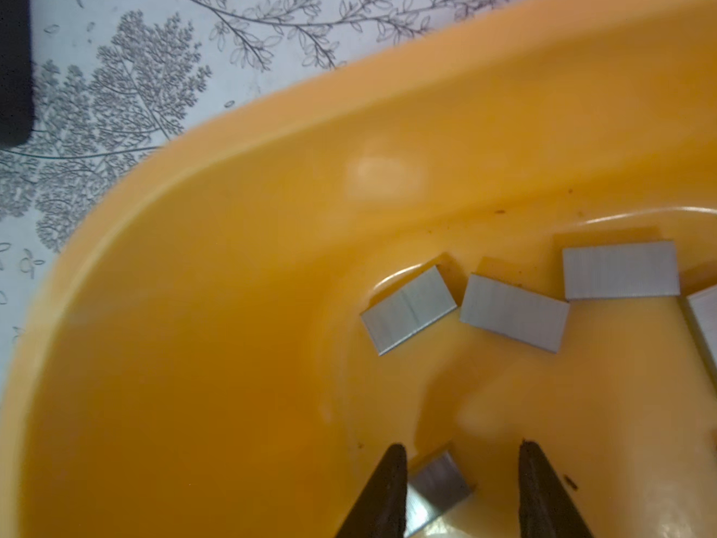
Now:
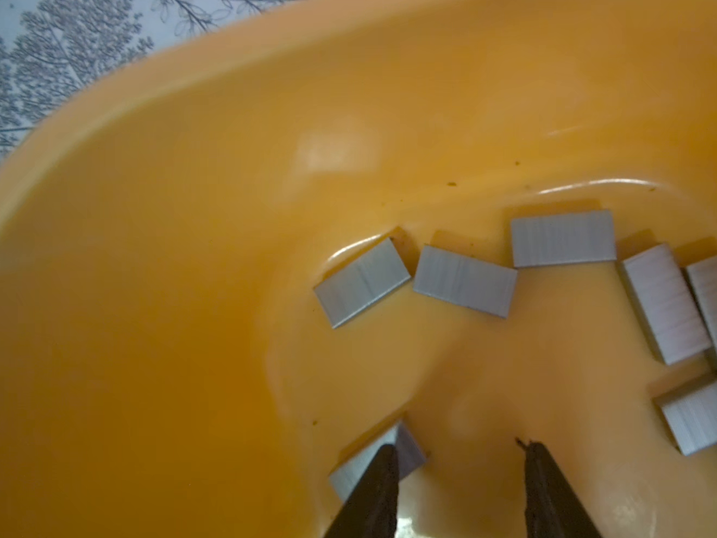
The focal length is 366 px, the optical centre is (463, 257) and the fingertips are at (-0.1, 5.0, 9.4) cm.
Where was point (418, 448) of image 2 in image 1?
[463, 480]
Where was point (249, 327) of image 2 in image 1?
[299, 353]
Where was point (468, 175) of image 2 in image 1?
[518, 203]
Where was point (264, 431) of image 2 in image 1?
[313, 455]
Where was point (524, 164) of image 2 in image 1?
[577, 191]
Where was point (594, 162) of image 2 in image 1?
[655, 189]
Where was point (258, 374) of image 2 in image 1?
[308, 398]
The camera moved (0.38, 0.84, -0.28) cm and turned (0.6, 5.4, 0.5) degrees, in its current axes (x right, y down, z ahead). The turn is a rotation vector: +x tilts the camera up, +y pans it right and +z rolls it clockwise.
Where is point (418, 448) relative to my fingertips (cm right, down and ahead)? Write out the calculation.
In image 1: (463, 480)
Lens distortion: small
Without the rotation = (463, 480) rotated by (-0.6, -5.4, -0.5) degrees = (430, 486)
Shift in y = 486 - 448 = 38 px
Pixels from centre = 486 - 257 = 229 px
Depth = (focal length · move down - pixels from centre · move ahead) / shift = (366 · 0.84 - 229 · (-0.28)) / 38 = (307.44 - (-64.12)) / 38 = 371.56 / 38 = 9.8 cm
Right of the camera ≈ -1.2 cm
Down from the camera ≈ 4.8 cm
From the fingertips = (right, down, depth) - fingertips = (-1.2, 4.8, 9.8) - (-0.1, 5.0, 9.4) = (-1.1, -0.2, 0.4) cm
If I closed now, would that point be between the fingertips? yes
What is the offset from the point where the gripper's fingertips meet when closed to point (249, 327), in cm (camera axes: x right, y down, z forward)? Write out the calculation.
In image 1: (299, 353)
Lens distortion: small
Without the rotation = (299, 353) rotated by (-0.6, -5.4, -0.5) degrees = (256, 364)
Shift in y = 364 - 327 = 37 px
Pixels from centre = 364 - 257 = 107 px
Depth = (focal length · move down - pixels from centre · move ahead) / shift = (366 · 0.84 - 107 · (-0.28)) / 37 = (307.44 - (-29.96)) / 37 = 337.4 / 37 = 9.1 cm
Right of the camera = (x - centre x) · depth / focal length = (249 - 463) · 9.1 / 366 = -5.3 cm
Down from the camera = (y - centre y) · depth / focal length = (327 - 257) · 9.1 / 366 = 1.7 cm
From the fingertips = (right, down, depth) - fingertips = (-5.3, 1.7, 9.1) - (-0.1, 5.0, 9.4) = (-5.2, -3.3, -0.3) cm
If I closed now, would that point be between the fingertips? no
